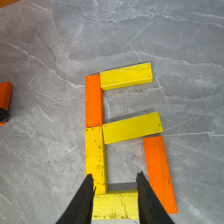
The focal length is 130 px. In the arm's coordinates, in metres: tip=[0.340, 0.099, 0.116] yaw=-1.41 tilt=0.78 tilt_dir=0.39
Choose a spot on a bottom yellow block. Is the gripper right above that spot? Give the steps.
Bottom yellow block: pixel (114, 205)
Spot straight below the gripper: (130, 165)
Offset right in the picture ≈ -0.022 m
Offset up in the picture ≈ -0.046 m
Picture right, in the arm's axes = (cos(yaw), sin(yaw)) = (cos(-1.41), sin(-1.41)) = (0.160, -0.987)
Picture up, in the arm's axes = (-sin(yaw), cos(yaw)) = (0.987, 0.160)
Move = offset right × picture right + offset up × picture up = -0.022 × (0.160, -0.987) + (-0.046) × (0.987, 0.160) = (-0.049, 0.014) m
New position = tip + move = (0.340, 0.099) + (-0.049, 0.014) = (0.291, 0.113) m
Distance to move = √((-0.049)² + 0.014²) = 0.051 m
Lined up (within 0.02 m)? 0.051 ≥ 0.02, so no
